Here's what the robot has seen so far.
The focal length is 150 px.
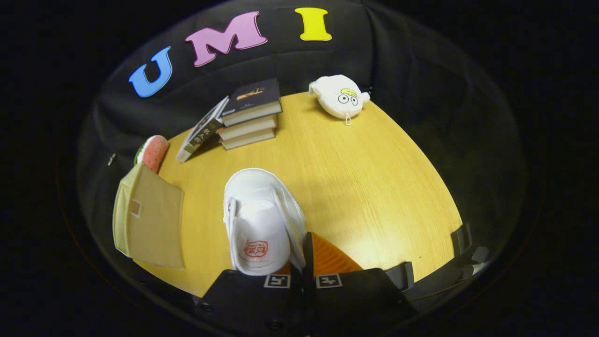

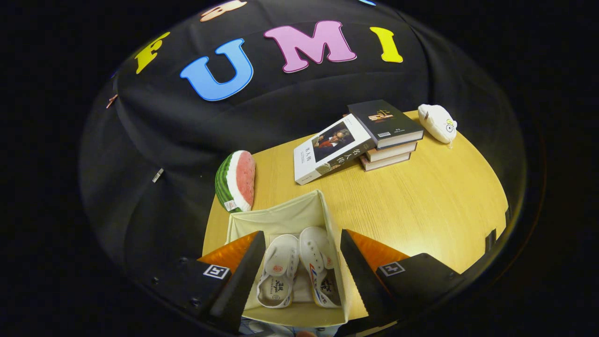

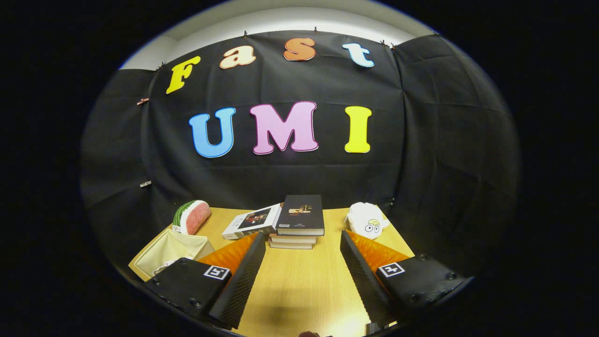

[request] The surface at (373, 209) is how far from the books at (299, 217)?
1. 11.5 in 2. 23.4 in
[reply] 1
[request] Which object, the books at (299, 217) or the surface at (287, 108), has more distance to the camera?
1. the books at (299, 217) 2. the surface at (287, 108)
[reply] 2
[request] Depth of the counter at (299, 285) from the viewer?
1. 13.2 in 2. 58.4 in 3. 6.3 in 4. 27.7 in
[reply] 1
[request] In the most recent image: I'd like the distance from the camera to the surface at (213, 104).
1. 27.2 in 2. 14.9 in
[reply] 1
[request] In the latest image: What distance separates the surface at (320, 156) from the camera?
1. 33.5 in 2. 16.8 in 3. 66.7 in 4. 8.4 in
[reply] 1
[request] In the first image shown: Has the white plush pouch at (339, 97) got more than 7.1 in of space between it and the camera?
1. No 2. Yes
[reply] 2
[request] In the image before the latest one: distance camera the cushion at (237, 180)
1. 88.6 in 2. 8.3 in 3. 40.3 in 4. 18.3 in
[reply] 4
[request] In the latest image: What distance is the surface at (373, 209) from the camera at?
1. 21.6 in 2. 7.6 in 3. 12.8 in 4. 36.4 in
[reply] 1
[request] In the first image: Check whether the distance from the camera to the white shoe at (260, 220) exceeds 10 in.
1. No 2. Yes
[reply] 1
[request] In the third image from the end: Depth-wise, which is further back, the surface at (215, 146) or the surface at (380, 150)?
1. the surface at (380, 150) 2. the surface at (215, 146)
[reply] 2
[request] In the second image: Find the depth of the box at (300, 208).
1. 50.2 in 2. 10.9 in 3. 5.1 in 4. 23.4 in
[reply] 2
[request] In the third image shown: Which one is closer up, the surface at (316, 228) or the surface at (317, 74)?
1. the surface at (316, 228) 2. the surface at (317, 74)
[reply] 1
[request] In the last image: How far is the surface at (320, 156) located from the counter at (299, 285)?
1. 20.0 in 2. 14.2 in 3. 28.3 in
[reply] 3
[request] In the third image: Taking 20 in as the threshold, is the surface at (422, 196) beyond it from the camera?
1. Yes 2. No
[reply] 1
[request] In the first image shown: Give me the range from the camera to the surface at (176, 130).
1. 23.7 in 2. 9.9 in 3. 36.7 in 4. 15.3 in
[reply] 1
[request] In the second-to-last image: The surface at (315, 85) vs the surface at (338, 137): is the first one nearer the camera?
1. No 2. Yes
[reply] 1
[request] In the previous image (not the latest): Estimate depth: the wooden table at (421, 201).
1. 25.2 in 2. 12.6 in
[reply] 2
